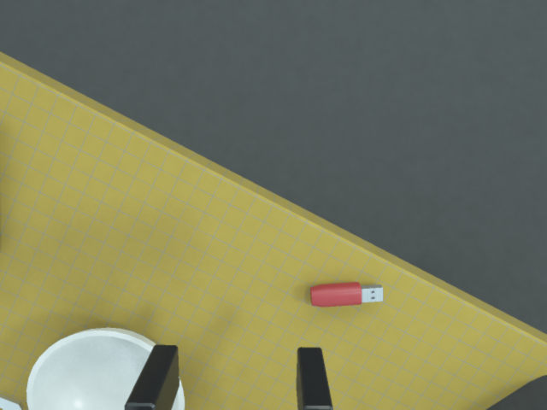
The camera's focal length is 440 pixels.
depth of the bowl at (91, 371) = 25cm
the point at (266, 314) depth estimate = 25cm
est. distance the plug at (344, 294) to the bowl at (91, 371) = 15cm
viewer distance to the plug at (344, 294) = 24cm
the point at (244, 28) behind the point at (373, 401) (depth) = 55cm
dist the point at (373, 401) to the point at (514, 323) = 10cm
